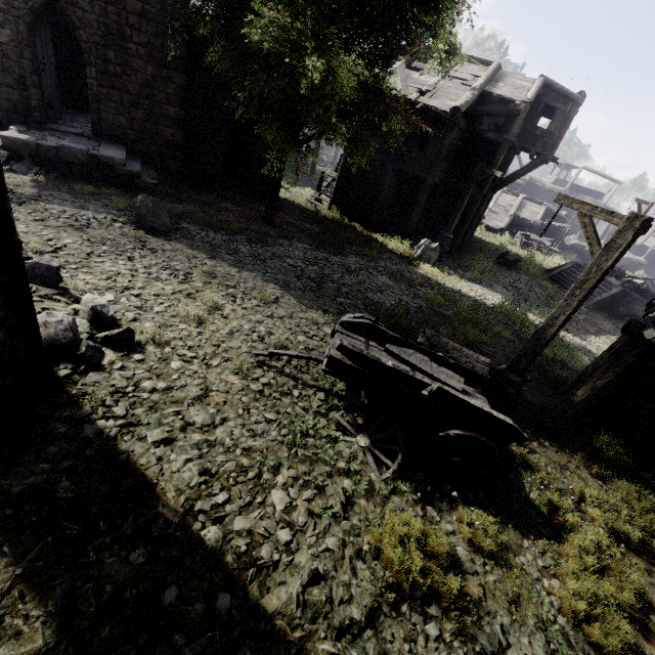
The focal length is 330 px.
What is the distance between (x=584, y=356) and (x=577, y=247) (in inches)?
1183

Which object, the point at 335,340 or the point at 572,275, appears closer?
the point at 335,340

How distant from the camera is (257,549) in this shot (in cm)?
325

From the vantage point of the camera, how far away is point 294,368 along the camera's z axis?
602 cm

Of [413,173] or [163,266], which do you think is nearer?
[163,266]

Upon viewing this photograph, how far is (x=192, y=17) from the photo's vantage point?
31.2 ft

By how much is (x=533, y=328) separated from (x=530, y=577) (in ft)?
35.0

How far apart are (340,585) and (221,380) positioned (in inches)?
123

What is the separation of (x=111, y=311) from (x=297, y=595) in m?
4.78

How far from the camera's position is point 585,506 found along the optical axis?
5.51m

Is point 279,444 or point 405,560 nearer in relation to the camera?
point 405,560

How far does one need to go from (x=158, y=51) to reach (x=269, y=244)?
29.0 feet

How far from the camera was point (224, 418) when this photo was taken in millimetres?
4512

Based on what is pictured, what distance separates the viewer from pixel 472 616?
3400 millimetres

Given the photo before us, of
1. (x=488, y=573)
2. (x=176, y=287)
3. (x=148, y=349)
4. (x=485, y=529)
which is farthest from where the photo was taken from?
(x=176, y=287)

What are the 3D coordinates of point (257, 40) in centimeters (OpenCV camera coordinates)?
(-148, -606, 692)

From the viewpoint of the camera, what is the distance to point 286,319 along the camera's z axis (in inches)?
296

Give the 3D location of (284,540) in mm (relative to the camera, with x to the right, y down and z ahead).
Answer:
(-446, 2190, 3361)

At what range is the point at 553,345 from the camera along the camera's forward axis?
1159 cm

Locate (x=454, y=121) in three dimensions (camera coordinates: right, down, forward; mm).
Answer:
(6179, -10001, 15883)

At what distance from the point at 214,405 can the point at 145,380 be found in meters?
1.04

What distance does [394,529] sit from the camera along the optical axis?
3791 millimetres

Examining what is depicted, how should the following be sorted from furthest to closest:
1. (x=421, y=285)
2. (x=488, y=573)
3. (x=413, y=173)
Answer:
(x=413, y=173) → (x=421, y=285) → (x=488, y=573)
